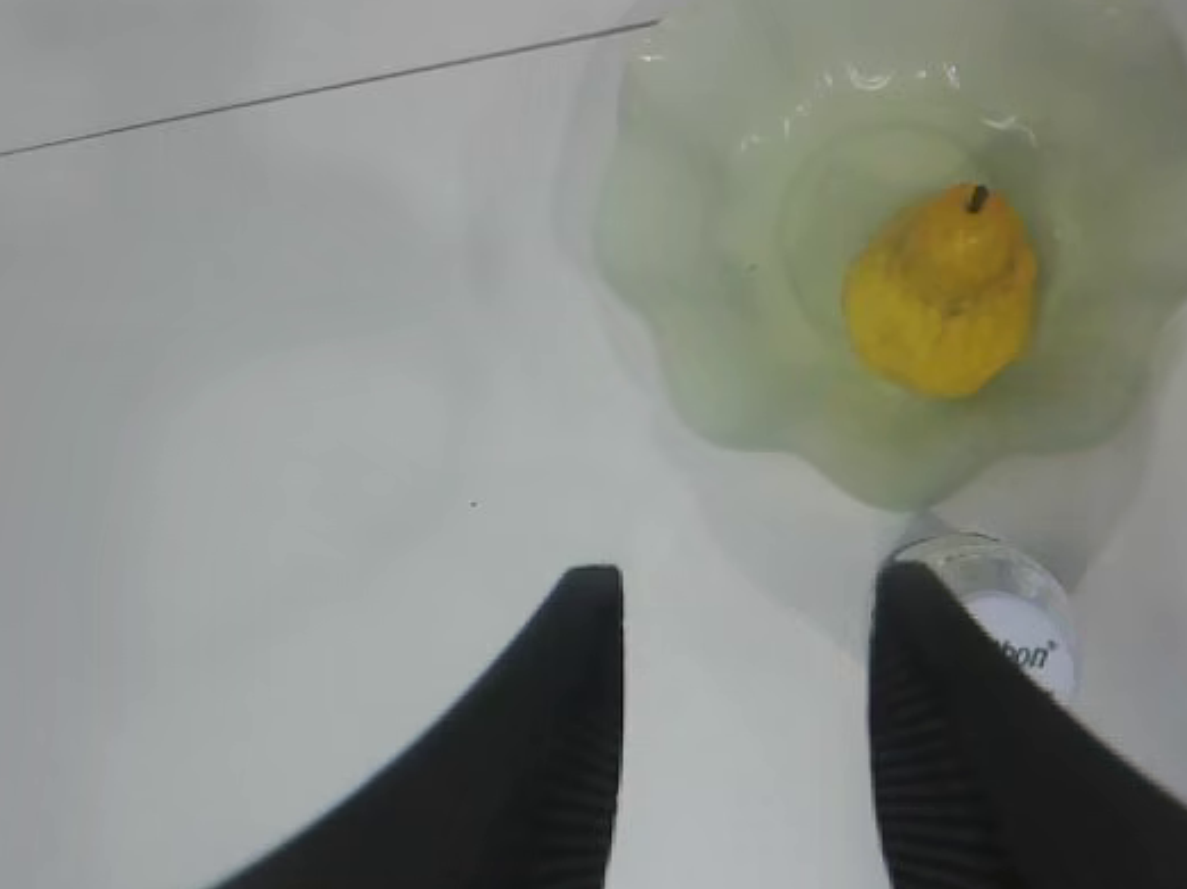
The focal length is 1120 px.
Give me the range from the camera to the pear at 940,294.
368 mm.

For my lab report, what is the width of the pear at 940,294?
75 mm.

Camera-to-plate at 676,210 range?
427 mm.

Estimate, in the real 3D scene, the distance from the pear at 940,294 to the bottle cap at 1015,619.
148 mm.

